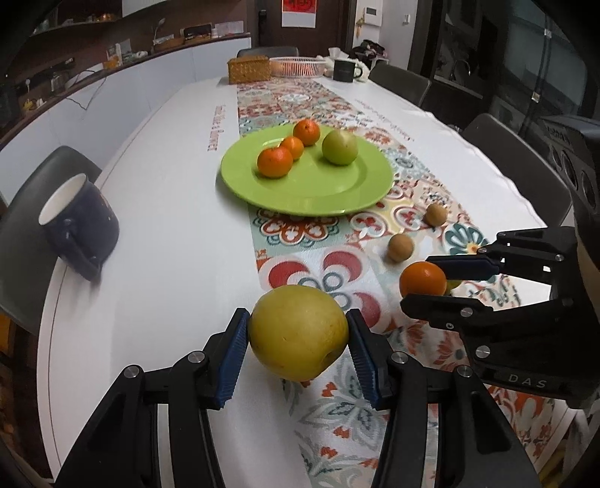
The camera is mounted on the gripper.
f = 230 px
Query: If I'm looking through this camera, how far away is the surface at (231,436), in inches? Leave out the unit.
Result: 4.6
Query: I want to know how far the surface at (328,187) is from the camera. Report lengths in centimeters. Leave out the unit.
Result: 26.1
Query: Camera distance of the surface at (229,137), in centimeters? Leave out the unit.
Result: 35.5
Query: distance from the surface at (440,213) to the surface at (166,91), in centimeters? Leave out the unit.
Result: 205.1
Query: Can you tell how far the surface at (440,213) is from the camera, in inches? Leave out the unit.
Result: 8.8
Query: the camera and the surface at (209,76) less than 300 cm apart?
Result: Yes
